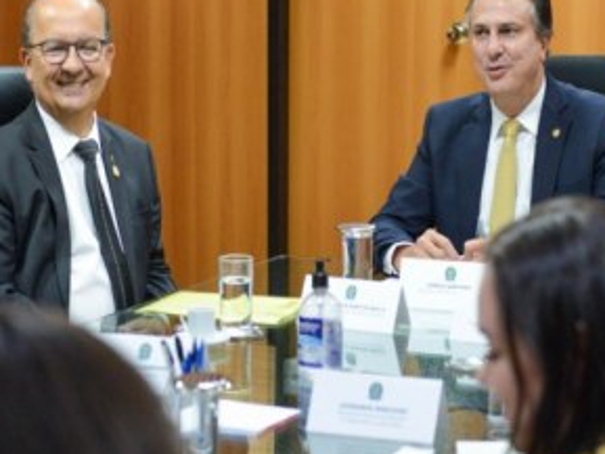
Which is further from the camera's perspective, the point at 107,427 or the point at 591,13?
the point at 591,13

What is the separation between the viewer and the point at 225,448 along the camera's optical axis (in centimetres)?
279

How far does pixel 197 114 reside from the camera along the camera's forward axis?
22.4 feet

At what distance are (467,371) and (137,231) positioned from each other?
110cm

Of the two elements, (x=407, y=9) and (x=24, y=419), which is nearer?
(x=24, y=419)

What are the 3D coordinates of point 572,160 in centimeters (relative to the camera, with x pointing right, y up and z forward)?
(62, 15, 419)

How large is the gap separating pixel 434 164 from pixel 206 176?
8.63 ft

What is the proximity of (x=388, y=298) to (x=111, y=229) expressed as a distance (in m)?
0.79

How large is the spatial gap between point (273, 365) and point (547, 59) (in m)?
1.64

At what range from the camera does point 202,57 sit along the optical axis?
267 inches

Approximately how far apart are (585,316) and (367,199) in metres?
4.88

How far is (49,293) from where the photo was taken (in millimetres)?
3930

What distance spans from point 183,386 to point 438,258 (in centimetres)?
105

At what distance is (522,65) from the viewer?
420cm

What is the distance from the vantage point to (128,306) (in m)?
4.03

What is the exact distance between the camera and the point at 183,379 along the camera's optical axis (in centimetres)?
313

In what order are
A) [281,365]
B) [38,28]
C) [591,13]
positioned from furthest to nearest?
[591,13]
[38,28]
[281,365]

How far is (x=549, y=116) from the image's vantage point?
424cm

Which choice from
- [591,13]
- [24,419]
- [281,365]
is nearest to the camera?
[24,419]

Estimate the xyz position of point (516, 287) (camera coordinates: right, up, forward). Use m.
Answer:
(0.21, -0.06, 1.80)

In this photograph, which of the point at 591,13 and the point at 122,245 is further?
the point at 591,13

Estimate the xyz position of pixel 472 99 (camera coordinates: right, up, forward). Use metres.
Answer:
(0.41, 0.31, 4.37)

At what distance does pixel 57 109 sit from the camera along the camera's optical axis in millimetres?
4019
